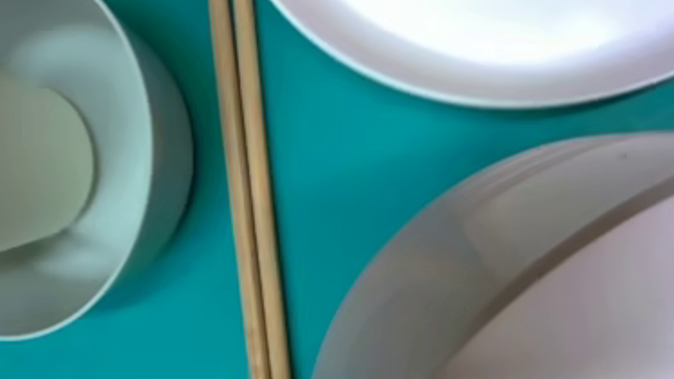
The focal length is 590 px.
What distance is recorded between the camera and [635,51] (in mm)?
158

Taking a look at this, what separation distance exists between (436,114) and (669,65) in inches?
2.43

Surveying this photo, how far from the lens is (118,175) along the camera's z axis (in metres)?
0.21

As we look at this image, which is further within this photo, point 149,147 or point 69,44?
point 69,44

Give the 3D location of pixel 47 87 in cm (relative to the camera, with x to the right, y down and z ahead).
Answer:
(-10.6, -3.7, 21.2)

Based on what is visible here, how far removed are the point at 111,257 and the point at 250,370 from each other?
0.07 m

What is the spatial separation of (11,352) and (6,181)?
10.4cm

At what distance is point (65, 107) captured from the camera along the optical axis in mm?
204

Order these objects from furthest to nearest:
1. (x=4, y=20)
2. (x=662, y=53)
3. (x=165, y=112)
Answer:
(x=4, y=20) > (x=165, y=112) > (x=662, y=53)

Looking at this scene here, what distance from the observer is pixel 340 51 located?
0.17m

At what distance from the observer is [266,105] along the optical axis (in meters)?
0.20

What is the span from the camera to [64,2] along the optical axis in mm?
187

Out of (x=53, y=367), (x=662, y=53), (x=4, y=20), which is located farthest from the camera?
(x=53, y=367)

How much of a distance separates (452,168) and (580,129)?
0.04 metres

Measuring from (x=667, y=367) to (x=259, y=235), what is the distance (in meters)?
0.12

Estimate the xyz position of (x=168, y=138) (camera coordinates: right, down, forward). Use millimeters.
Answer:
(-52, -16, 179)

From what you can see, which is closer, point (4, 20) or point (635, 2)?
point (635, 2)

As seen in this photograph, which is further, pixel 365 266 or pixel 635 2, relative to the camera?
pixel 365 266

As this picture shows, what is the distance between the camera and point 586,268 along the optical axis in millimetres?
121

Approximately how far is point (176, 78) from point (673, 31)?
0.491 ft

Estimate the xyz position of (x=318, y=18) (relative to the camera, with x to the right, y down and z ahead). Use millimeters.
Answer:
(-6, -49, 174)

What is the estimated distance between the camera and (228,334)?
20.5 centimetres

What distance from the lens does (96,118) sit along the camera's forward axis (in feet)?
0.70
